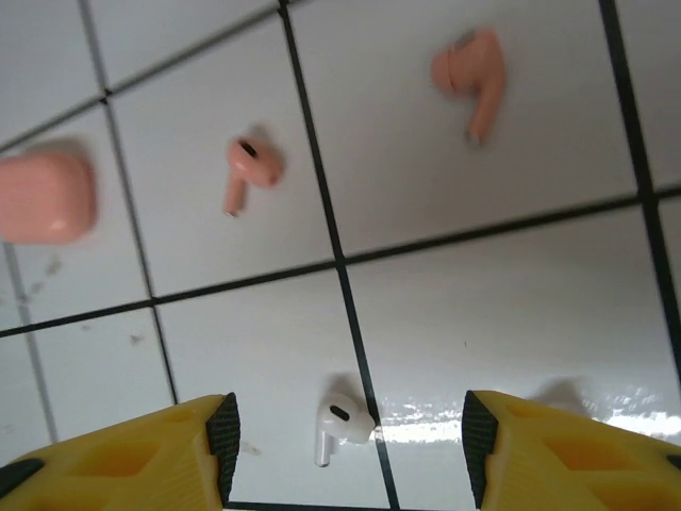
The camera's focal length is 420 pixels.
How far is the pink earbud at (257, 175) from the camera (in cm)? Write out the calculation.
Real size ≈ 2.2 cm
Opposite edges: (228, 174), (282, 177)
Size in the image = √((282 - 228)² + (177 - 174)²) = 54 px
Distance = focal length · real size / size in the image = 420 · 2.2 / 54 = 17.1 cm
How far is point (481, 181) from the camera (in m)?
0.14
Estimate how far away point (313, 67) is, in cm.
15.6
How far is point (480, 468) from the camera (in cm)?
8.2
